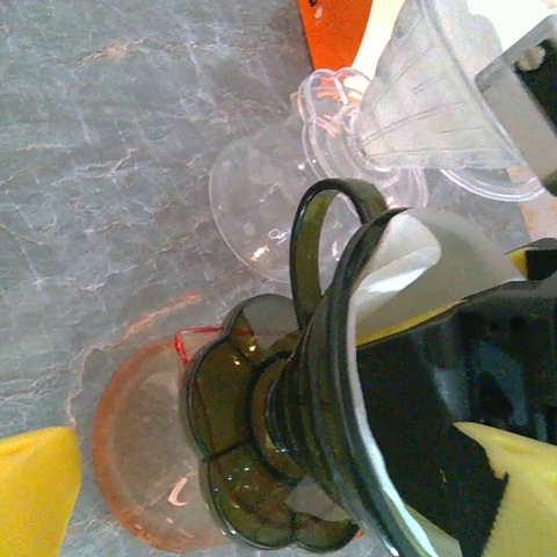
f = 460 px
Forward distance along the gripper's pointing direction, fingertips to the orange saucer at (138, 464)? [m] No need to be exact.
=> Roughly 0.09 meters
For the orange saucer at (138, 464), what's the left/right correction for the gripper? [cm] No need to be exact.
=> Left: 6 centimeters
